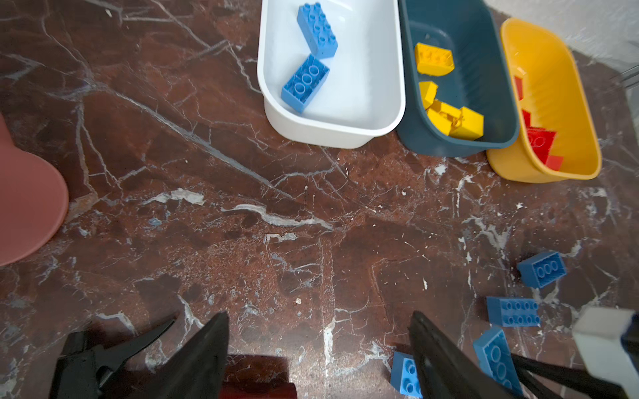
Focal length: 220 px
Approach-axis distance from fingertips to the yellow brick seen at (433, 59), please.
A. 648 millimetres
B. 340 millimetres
B.
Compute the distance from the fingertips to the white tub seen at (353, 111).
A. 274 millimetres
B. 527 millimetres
A.
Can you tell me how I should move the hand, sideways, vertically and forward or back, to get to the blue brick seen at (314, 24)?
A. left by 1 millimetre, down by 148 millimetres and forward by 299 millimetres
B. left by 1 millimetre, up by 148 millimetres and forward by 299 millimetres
B.
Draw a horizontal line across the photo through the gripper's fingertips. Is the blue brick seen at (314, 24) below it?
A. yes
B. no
B.
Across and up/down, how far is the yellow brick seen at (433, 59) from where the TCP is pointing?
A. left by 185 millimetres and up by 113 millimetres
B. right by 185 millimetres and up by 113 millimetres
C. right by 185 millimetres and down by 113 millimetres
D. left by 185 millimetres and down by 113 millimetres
B.
